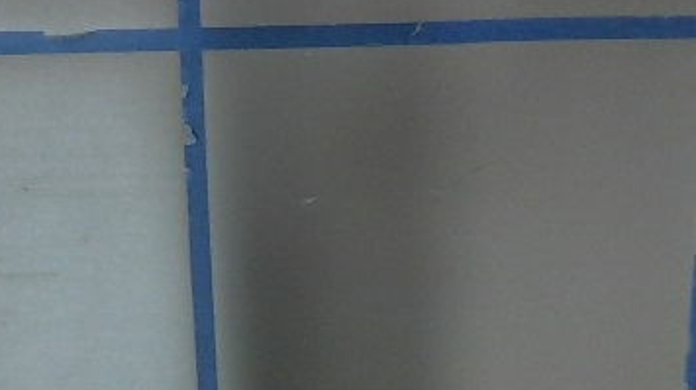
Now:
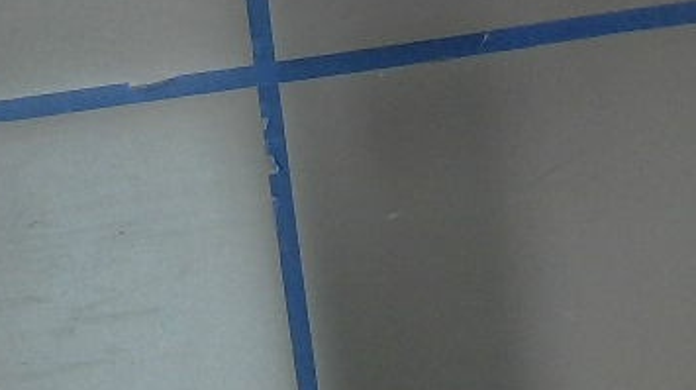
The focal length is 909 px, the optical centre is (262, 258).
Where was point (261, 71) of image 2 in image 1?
[185, 35]
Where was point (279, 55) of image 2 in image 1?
[205, 21]
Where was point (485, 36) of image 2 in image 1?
[419, 25]
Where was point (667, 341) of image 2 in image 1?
[570, 354]
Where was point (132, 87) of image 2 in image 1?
[47, 36]
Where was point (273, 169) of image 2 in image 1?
[189, 139]
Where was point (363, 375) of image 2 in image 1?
[264, 360]
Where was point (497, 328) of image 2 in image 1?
[403, 325]
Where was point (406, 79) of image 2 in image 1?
[335, 61]
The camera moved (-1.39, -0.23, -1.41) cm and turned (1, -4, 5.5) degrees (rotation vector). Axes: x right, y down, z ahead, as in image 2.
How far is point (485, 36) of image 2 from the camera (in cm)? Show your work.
Same point in image 1: (419, 25)
Lens distortion: small
With the camera's turn undone = (419, 25) rotated by (-1, 4, -5.5) degrees = (462, 22)
Shift in x = 462 - 485 = -23 px
Pixels from centre = 462 - 262 = 200 px
Depth = (focal length * move right - pixels from centre * move ahead) / shift = (909 * (-1.39) - 200 * (-1.41)) / (-23) = (-1263.51 - (-282)) / (-23) = -981.51 / (-23) = 42.7 cm
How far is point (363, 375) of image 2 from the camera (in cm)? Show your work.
Same point in image 1: (264, 360)
Lens distortion: small
With the camera's turn undone = (264, 360) rotated by (-1, 4, -5.5) degrees = (338, 373)
Shift in x = 338 - 363 = -25 px
Pixels from centre = 338 - 262 = 76 px
Depth = (focal length * move right - pixels from centre * move ahead) / shift = (909 * (-1.39) - 76 * (-1.41)) / (-25) = (-1263.51 - (-107.16)) / (-25) = -1156.35 / (-25) = 46.3 cm
